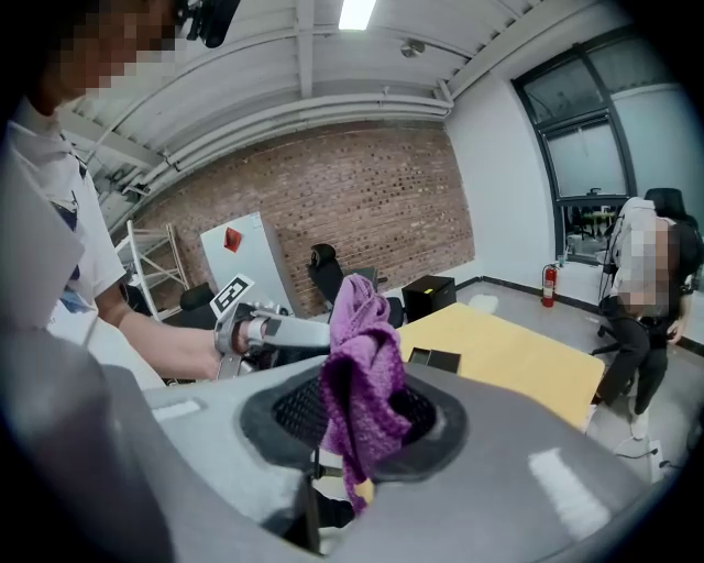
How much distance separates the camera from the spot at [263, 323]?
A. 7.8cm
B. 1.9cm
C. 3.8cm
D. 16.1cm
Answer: D
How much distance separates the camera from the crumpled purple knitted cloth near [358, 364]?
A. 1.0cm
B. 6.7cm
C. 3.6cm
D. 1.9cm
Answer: B
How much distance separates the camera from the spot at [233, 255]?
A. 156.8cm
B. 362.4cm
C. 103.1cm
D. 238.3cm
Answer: C
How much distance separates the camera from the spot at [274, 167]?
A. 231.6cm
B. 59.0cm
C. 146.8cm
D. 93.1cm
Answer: C
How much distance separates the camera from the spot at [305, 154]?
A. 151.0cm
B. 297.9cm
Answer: A
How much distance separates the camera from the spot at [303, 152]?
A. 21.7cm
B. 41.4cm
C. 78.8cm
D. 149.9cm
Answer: D
